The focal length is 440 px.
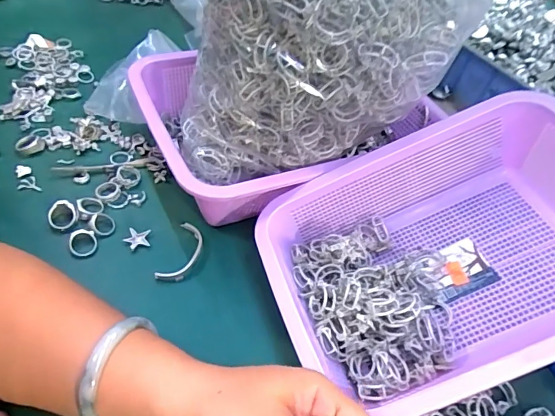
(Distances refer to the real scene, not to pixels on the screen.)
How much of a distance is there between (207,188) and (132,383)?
16.0 cm

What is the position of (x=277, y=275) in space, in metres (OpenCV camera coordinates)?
(0.000, 0.055, 0.353)

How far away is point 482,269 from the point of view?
367 millimetres

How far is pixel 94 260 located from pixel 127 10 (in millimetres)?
491

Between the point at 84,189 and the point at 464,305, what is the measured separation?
36.0 cm

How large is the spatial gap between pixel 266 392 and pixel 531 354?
159 mm

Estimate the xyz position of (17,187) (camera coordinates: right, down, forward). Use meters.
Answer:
(-0.252, -0.020, 0.411)

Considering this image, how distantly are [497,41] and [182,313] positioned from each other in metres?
0.64

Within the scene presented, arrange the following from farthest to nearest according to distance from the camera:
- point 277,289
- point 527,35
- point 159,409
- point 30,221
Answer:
point 527,35, point 30,221, point 277,289, point 159,409

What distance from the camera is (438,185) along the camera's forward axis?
40.6 cm

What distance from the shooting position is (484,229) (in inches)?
15.25

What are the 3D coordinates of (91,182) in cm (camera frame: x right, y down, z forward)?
(-18.8, -2.5, 43.1)

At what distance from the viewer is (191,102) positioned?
0.42m

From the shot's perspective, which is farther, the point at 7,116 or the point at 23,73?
the point at 23,73

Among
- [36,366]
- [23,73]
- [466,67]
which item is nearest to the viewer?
[36,366]

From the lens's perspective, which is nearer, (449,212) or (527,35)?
(449,212)

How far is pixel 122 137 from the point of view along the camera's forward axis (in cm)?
48.0

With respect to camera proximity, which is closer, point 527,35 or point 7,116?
point 7,116

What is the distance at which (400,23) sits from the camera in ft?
1.05

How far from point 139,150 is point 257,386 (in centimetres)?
32.4

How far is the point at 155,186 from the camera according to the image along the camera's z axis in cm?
44.7

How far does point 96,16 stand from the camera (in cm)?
66.1

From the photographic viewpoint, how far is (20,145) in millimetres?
440
